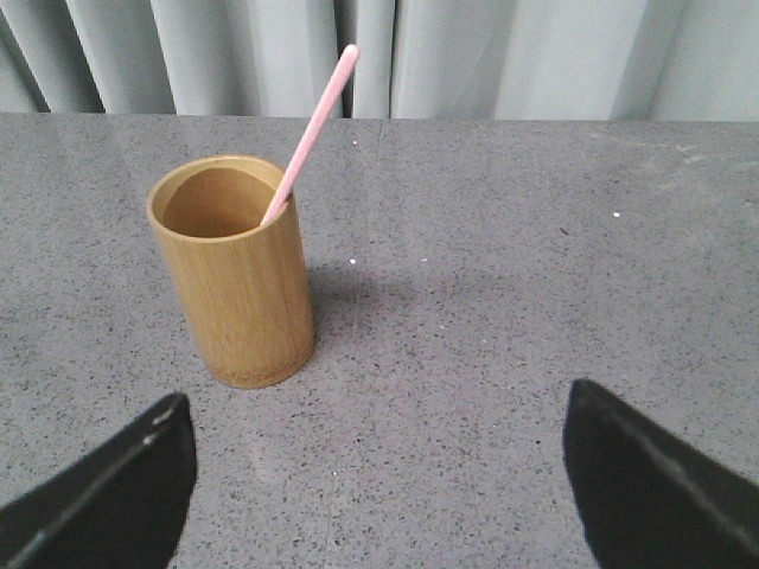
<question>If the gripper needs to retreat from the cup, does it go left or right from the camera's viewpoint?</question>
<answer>Right</answer>
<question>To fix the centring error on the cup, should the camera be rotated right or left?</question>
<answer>Left</answer>
